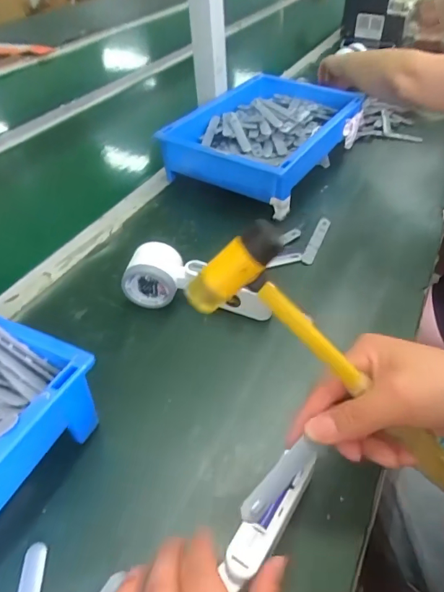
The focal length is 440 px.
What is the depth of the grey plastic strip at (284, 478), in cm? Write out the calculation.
Edge pixels: (312, 442), (242, 520)
True size ≈ 6.8 cm
Apparent size = √((312 − 242)² + (520 − 442)²) = 105 px
Depth = focal length × true size / apparent size = 440 × 6.8 / 105 = 28.5 cm
